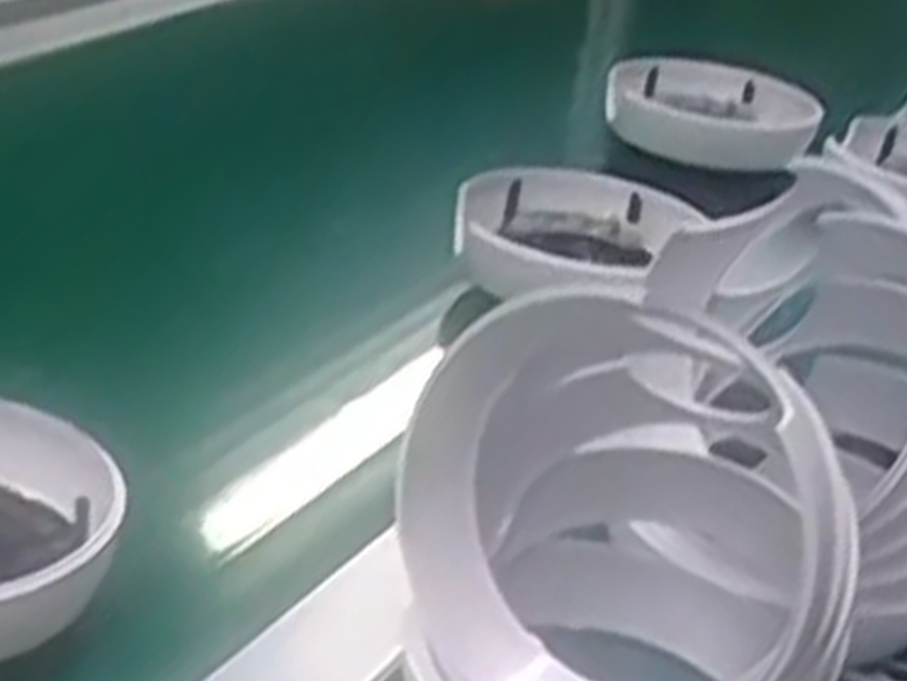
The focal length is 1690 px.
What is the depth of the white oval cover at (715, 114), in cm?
96.4
